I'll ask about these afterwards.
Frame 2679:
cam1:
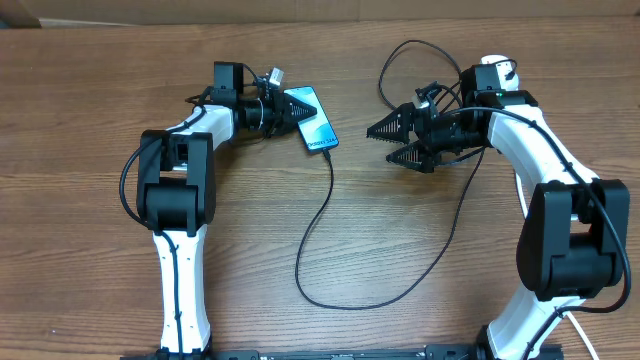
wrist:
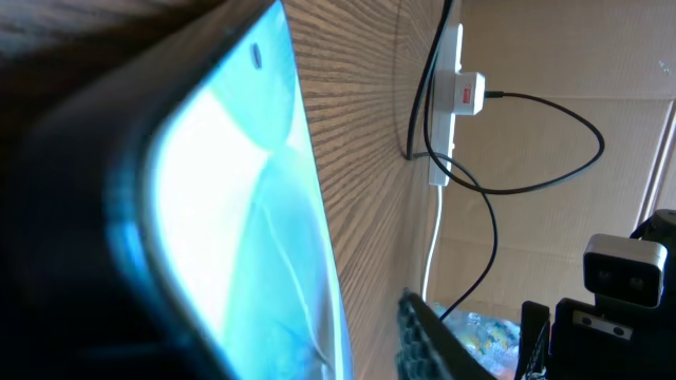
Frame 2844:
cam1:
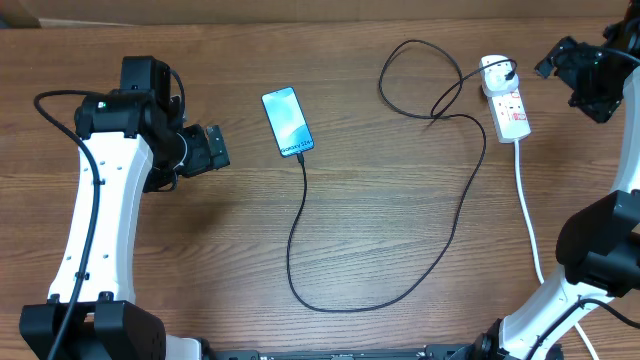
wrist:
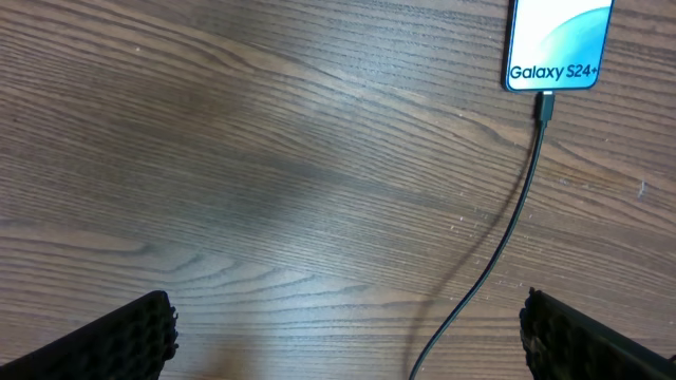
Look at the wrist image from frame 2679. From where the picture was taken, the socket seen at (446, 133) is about 44.0 cm away.
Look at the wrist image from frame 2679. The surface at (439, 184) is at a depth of 46.9 cm.
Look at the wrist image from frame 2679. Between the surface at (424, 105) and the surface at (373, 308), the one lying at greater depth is the surface at (424, 105).
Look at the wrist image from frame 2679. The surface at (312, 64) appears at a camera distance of 10.9 cm.
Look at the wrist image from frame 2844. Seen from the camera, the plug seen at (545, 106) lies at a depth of 26.3 cm.
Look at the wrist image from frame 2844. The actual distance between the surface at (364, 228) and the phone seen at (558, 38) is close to 20.2 cm.
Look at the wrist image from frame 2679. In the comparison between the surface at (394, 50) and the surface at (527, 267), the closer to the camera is the surface at (394, 50).
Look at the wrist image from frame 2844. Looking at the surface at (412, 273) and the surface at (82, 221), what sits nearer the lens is the surface at (82, 221).
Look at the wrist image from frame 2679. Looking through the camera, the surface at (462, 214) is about 90.7 cm away.
